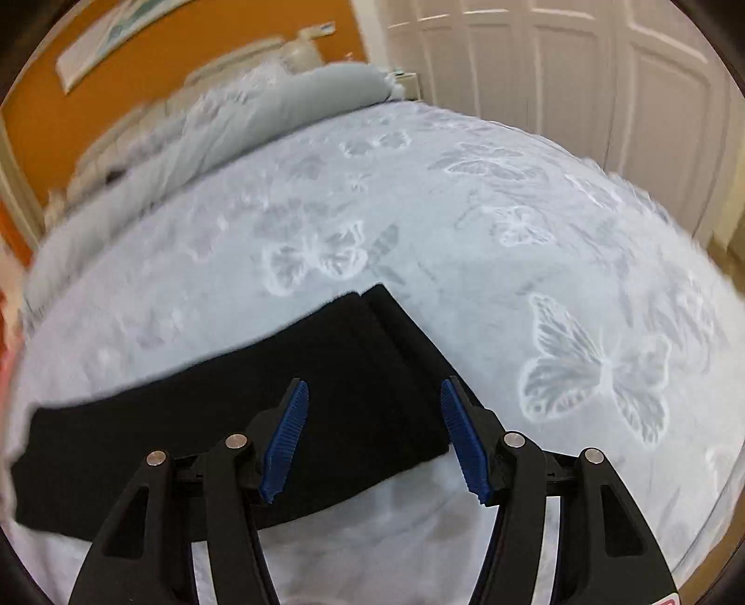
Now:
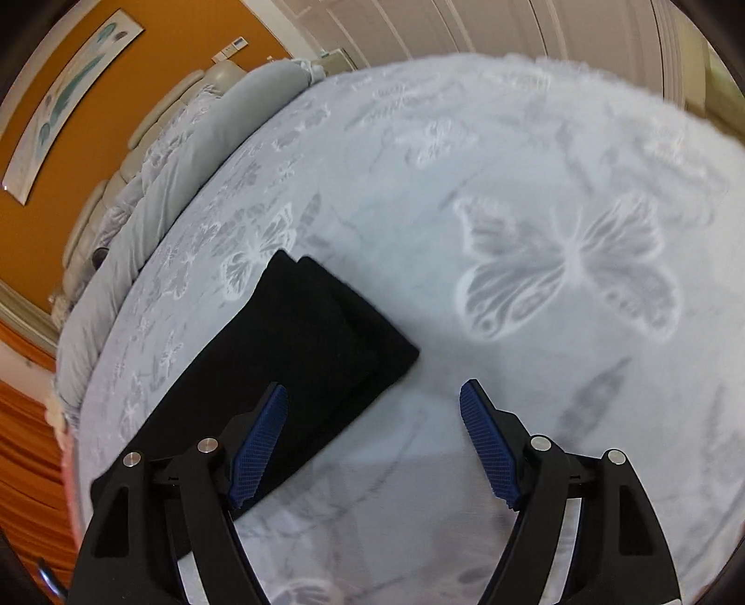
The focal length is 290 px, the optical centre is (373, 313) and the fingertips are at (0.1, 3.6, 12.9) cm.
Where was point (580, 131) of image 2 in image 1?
[635, 265]
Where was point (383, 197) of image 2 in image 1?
[466, 260]
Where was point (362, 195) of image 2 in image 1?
[445, 249]
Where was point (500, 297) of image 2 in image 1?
[551, 389]
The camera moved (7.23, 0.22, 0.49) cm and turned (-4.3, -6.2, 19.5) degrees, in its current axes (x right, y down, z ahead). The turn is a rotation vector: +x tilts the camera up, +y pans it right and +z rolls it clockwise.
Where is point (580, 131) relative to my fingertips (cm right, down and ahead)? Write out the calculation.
Same point in image 1: (635, 265)
Lens distortion: too large to triangulate
Depth by eye ≈ 15.0 cm
Right of the camera ≈ 16.4 cm
Down from the camera ≈ -14.5 cm
Offset = (right, down, depth) - fingertips = (16.4, -14.5, 15.0) - (0.1, 3.6, 12.9) = (16.3, -18.1, 2.1) cm
Between the fingers? no
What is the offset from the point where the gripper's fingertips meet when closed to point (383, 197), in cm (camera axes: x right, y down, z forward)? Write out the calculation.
Same point in image 1: (466, 260)
Lens distortion: small
Corrected for the turn = (466, 260) rotated by (4.3, 6.2, -19.5) degrees = (475, 200)
Parallax in x = 475 - 383 = 92 px
Pixels from centre = 475 - 373 = 102 px
Depth = (focal length × move right - pixels from centre × move ahead) / parallax = (290 × 7.23 - 102 × 0.49) / 92 = (2096.7 - 49.98) / 92 = 2046.72 / 92 = 22.2 cm
Right of the camera ≈ 0.8 cm
Down from the camera ≈ -9.5 cm
Offset = (right, down, depth) - fingertips = (0.8, -9.5, 22.2) - (0.1, 3.6, 12.9) = (0.7, -13.1, 9.3) cm
Between the fingers? no
